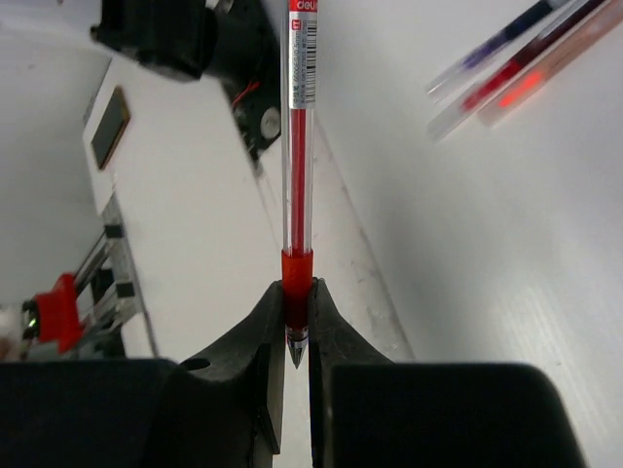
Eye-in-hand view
What's the additional depth of the spot at pixel (91,22) compared with the spot at pixel (204,361), in mm?
Around 240 millimeters deeper.
If I drew a straight line from the spot at pixel (565,395) to the spot at pixel (384,67), how long would it be, in mm?
I get 254 millimeters.
Does the spot at pixel (584,257) sit beyond the 140 millimeters mark from the camera? Return a boolean.
true
I'd like the distance from the camera to the spot at pixel (327,190). Measure in mm.
About 345 millimeters.
How far off is the spot at pixel (384,67) from whoever took this picture, in mm?
It's 299 millimeters away.
Which is the far one, the spot at pixel (220,267) or the spot at pixel (565,395)?
The spot at pixel (220,267), by depth.
Please give distance of the spot at pixel (220,267) from the spot at pixel (327,190). Measure in mm.
Roughly 201 millimeters in a straight line.
